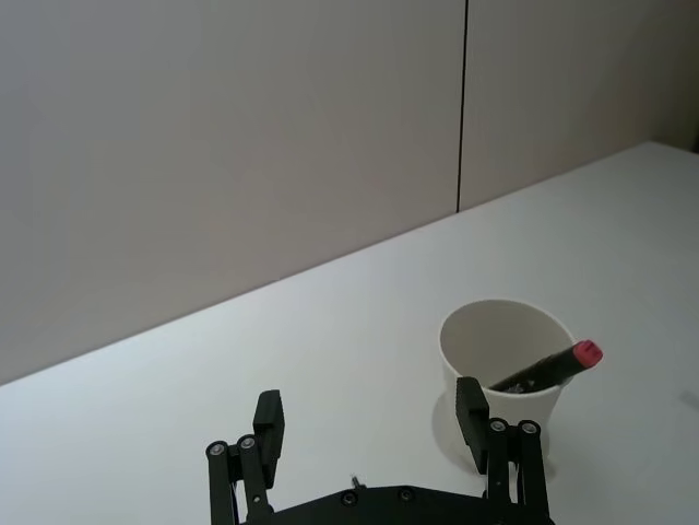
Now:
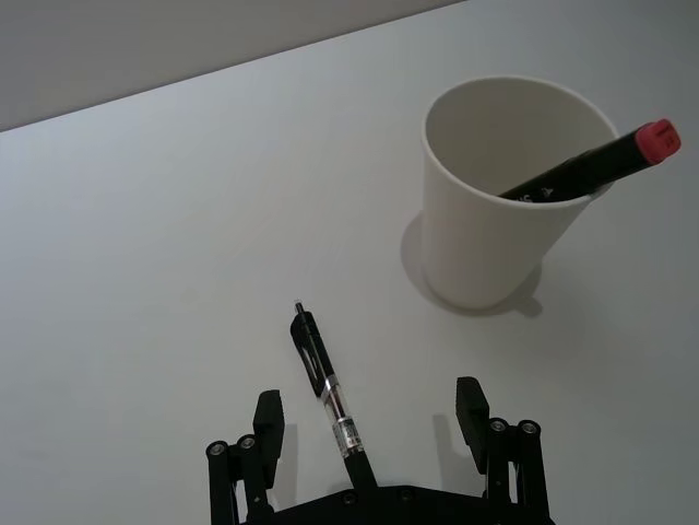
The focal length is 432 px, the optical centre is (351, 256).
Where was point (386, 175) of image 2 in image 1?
[413, 361]
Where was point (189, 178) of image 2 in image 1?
[256, 374]
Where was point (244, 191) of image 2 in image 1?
[301, 382]
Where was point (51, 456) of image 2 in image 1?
out of view
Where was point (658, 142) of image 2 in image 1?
[586, 354]
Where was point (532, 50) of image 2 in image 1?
[515, 247]
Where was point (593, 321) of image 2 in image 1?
[604, 479]
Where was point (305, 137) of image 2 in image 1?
[345, 333]
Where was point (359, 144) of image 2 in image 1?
[389, 336]
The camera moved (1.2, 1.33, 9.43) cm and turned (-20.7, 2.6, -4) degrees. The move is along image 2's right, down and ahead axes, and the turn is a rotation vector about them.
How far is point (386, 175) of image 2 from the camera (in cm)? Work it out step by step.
Match in image 1: (413, 361)
Lens distortion: small
Corrected for the turn = (413, 361) rotated by (20.7, -2.6, 4) degrees = (390, 206)
Parallax in y = 206 - 175 = 31 px
Pixels from centre = 206 - 256 = -50 px
Depth = (focal length × move down - pixels from centre × move ahead) / parallax = (432 × 1.33 - (-50) × 9.43) / 31 = (574.56 - (-471.5)) / 31 = 1046.06 / 31 = 33.7 cm
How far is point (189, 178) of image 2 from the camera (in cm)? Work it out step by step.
Match in image 1: (256, 374)
Lens distortion: small
Corrected for the turn = (256, 374) rotated by (20.7, -2.6, 4) degrees = (236, 208)
Parallax in x = 236 - 189 = 47 px
Pixels from centre = 236 - 351 = -115 px
Depth = (focal length × move right - pixels from centre × move ahead) / parallax = (432 × 1.2 - (-115) × 9.43) / 47 = (518.4 - (-1084.45)) / 47 = 1602.85 / 47 = 34.1 cm
